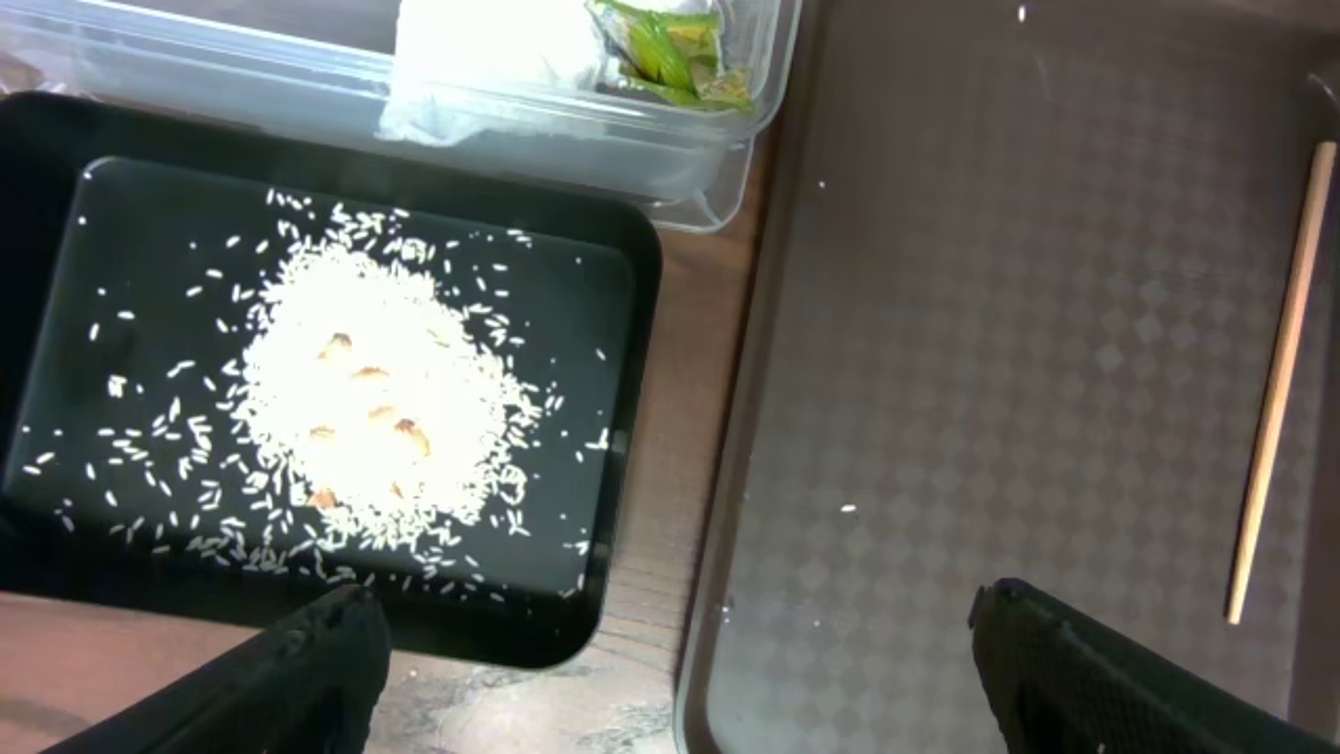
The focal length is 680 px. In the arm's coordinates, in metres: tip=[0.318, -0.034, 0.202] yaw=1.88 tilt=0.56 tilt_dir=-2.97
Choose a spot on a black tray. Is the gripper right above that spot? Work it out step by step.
Black tray: at (132, 187)
Where the gripper would land: (628, 499)
Error right in the image ≈ -0.224 m
Error up in the image ≈ 0.136 m
Image right, in the arm's axes = (cos(yaw), sin(yaw)) = (cos(1.88), sin(1.88)) = (-0.304, 0.953)
Image up, in the arm's axes = (-sin(yaw), cos(yaw)) = (-0.953, -0.304)
Move = error right * image right + error up * image up = -0.224 * (-0.304, 0.953) + 0.136 * (-0.953, -0.304) = (-0.062, -0.255) m
New position = tip + move = (0.318, -0.034) + (-0.062, -0.255) = (0.256, -0.289) m
Length of the move = sqrt((-0.062)^2 + (-0.255)^2) = 0.262 m
Lined up (within 0.02 m)? 0.262 >= 0.02, so no
